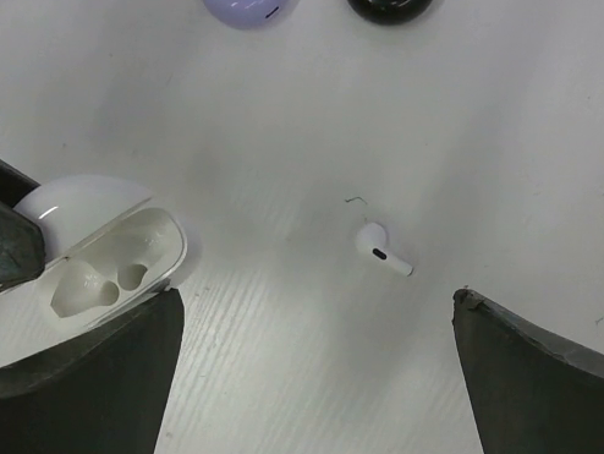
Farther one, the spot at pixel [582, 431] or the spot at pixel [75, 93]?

Looks like the spot at pixel [75, 93].

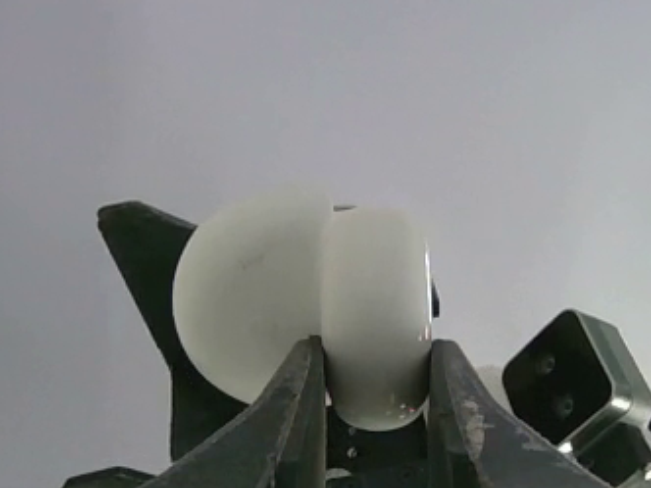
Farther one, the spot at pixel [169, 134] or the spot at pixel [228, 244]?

Looks like the spot at pixel [169, 134].

